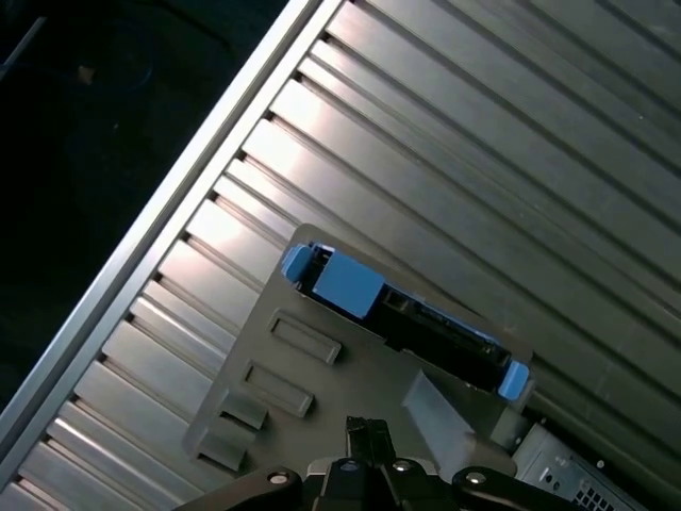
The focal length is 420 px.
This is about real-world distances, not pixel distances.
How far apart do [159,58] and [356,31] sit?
1027 mm

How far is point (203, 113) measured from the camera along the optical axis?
3.791 ft

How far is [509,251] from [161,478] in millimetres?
338

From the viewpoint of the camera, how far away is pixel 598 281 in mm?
349

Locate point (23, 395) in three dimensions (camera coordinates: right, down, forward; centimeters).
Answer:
(-25.4, 10.8, 33.3)

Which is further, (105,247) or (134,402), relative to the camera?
(105,247)

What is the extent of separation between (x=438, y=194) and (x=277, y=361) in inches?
7.37

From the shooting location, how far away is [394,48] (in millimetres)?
343

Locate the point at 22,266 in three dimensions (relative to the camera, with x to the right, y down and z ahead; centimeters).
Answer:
(-87.2, 1.6, 114.0)

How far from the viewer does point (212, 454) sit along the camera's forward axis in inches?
12.19

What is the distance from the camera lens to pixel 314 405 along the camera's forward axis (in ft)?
1.097

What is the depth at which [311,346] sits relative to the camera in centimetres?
32.7

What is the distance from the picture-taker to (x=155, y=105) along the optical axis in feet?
3.769

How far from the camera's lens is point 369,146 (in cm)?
34.3

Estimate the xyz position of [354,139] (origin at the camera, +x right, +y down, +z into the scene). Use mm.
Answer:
(11, -98, 342)

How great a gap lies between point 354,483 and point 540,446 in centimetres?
29.4

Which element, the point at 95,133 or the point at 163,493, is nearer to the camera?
the point at 163,493

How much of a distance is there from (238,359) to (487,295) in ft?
0.682

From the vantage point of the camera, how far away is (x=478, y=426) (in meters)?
0.342

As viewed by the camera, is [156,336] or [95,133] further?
[95,133]

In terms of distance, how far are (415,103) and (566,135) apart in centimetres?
12.9
